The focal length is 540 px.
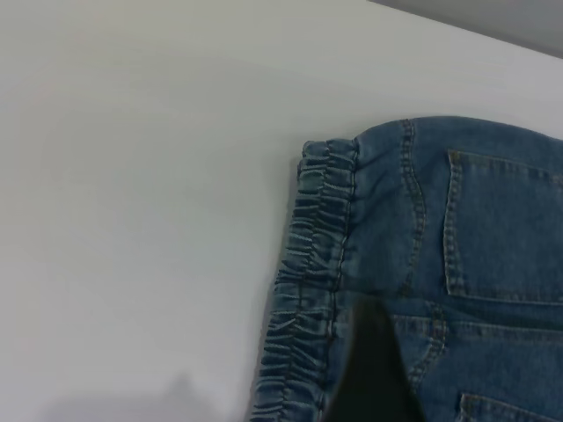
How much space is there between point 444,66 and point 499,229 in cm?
16.3

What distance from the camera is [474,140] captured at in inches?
17.31

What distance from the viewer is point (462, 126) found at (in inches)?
17.29

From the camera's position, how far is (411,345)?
34.2 cm

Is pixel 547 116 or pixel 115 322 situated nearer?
pixel 115 322

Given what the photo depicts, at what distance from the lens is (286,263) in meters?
0.367

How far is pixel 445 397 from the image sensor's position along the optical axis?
0.358m

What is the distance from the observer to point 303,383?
1.098 ft

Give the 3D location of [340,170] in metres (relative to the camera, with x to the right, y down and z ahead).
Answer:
(0.039, -0.034, 0.388)

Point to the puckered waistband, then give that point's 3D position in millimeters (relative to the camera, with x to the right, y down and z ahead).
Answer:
(312, 263), at (17, 31, 367)

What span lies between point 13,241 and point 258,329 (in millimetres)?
163

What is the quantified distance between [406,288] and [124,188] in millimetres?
205

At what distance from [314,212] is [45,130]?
0.633 ft

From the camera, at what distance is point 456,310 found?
0.365 m

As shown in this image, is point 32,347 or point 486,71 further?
point 486,71

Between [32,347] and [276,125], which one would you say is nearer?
[32,347]

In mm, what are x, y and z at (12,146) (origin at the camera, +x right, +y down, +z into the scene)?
(-183, -48, 362)

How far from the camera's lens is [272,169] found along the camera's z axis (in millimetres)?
402
